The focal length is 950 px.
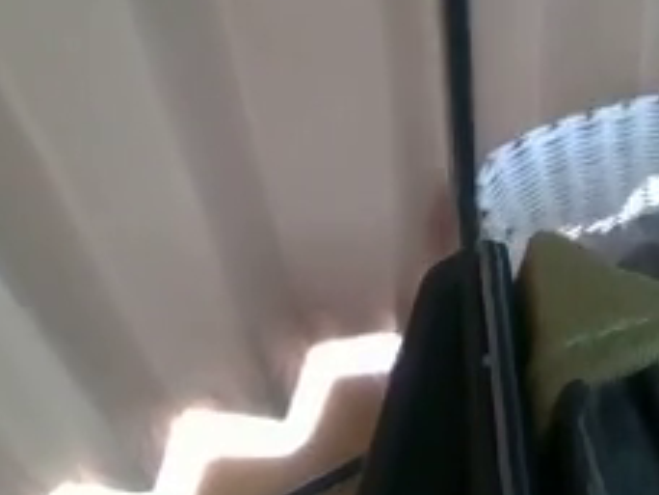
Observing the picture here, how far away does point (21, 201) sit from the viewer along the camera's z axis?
2.767 ft

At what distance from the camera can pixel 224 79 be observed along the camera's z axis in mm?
864

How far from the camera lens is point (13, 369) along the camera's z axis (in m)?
0.943

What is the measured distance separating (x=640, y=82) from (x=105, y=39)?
2.137 ft

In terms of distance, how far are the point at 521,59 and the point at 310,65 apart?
0.814 ft

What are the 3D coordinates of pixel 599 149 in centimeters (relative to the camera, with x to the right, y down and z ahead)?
(24.7, -9.1, 86.0)

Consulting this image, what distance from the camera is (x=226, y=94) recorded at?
0.874 metres

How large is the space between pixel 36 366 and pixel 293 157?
32.0cm

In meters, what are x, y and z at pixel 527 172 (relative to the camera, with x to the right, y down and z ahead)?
(0.177, -0.068, 0.846)

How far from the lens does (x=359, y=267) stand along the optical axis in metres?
1.102

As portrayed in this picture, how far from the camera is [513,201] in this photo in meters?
0.843

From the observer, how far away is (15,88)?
2.573 feet

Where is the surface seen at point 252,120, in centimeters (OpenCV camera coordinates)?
(-7.1, -11.8, 90.9)

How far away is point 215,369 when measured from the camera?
3.577 feet

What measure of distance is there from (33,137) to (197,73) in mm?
145

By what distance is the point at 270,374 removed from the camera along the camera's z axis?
44.29 inches
